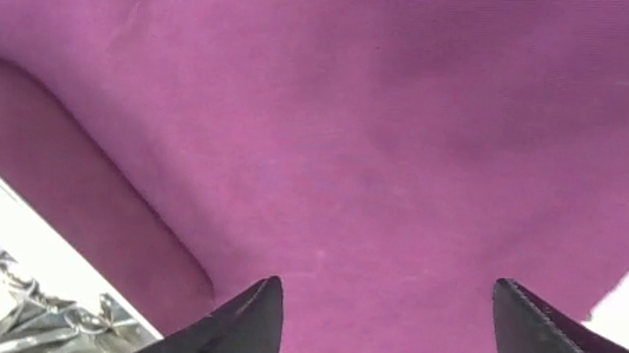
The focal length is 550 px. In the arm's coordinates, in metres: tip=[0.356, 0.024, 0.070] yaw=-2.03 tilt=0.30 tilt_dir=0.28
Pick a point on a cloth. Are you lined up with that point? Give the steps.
Cloth: pixel (391, 98)
Going straight down, the gripper lands at: (421, 179)
Gap right in the image ≈ -0.011 m
Gap up in the image ≈ 0.030 m
Image right, in the arm's axes = (cos(yaw), sin(yaw)) = (cos(-2.03), sin(-2.03)) = (-0.443, -0.896)
Image up, in the arm's axes = (-sin(yaw), cos(yaw)) = (0.896, -0.443)
Move = gap right × image right + gap up × image up = -0.011 × (-0.443, -0.896) + 0.030 × (0.896, -0.443) = (0.032, -0.003) m
New position = tip + move = (0.356, 0.024) + (0.032, -0.003) = (0.388, 0.021) m
Distance to move = √(0.032² + (-0.003)²) = 0.032 m
Lined up (within 0.02 m)? 0.032 ≥ 0.02, so no
